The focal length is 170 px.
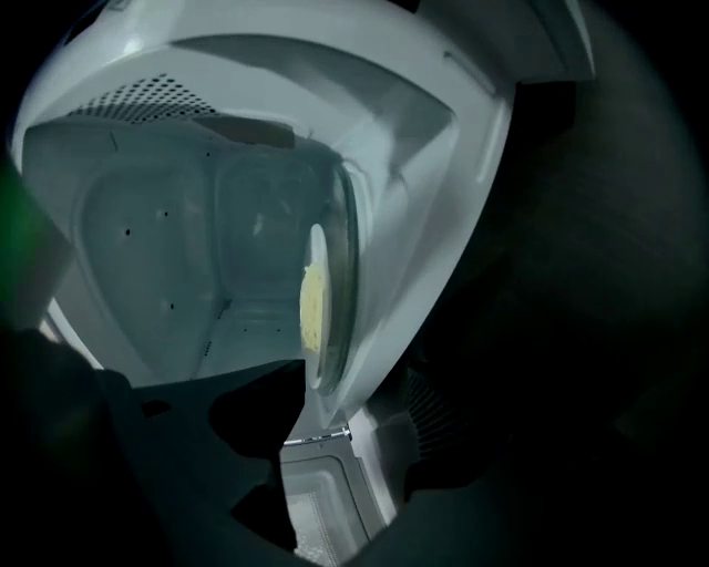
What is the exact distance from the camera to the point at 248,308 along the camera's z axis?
337mm

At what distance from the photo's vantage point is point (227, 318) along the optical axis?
0.299 metres

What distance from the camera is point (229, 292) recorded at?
335 mm

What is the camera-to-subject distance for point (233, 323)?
293mm

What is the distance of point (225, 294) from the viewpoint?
12.95 inches

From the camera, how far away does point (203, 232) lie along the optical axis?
0.229 m

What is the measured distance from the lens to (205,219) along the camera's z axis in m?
0.225
